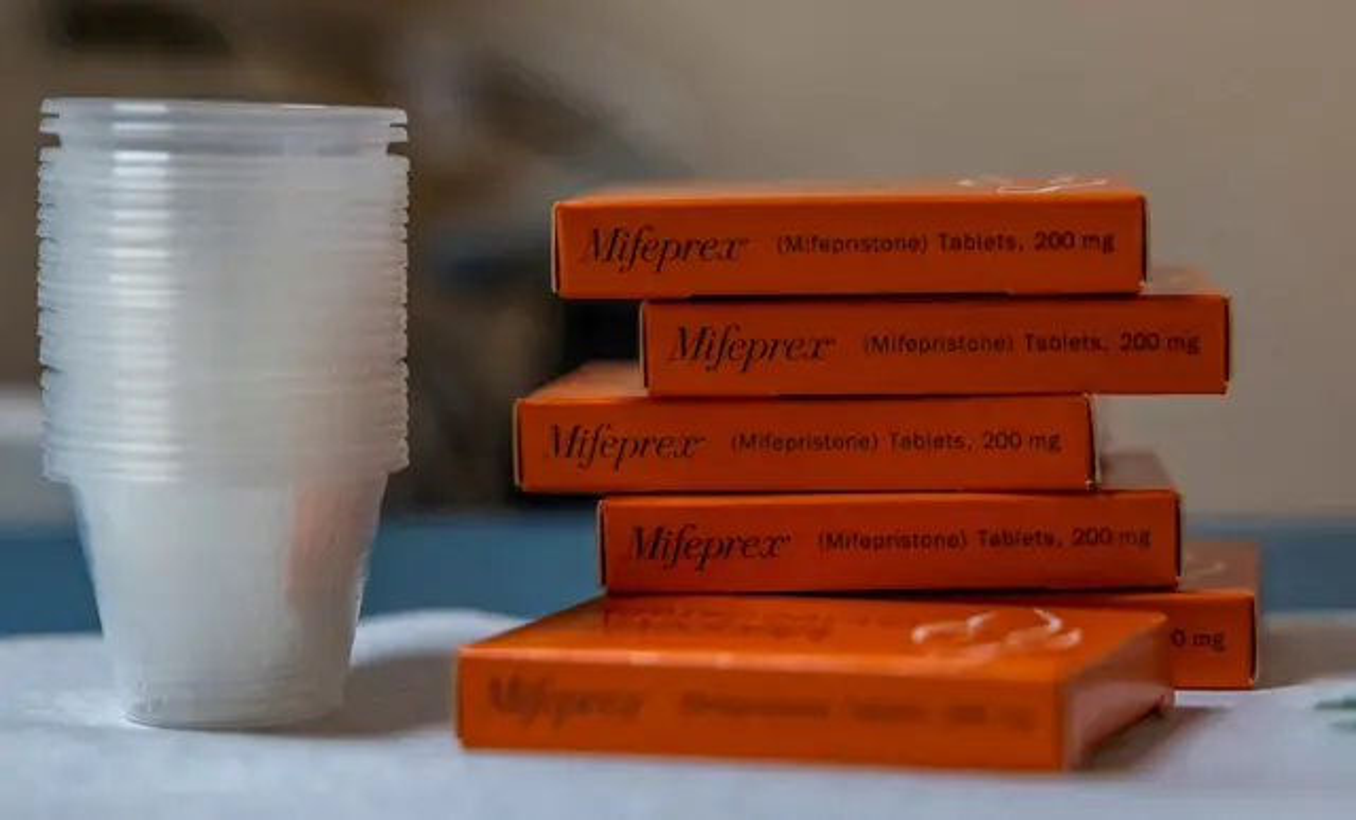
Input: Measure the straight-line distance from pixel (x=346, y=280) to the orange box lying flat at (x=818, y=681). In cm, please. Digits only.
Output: 10.5
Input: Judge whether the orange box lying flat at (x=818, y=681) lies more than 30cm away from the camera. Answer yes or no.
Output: Yes
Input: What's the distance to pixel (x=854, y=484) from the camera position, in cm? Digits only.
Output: 52.0
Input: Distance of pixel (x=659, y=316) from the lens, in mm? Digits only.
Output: 518
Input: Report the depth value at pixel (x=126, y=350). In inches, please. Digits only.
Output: 19.2
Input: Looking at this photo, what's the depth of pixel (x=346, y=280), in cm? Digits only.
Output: 49.8
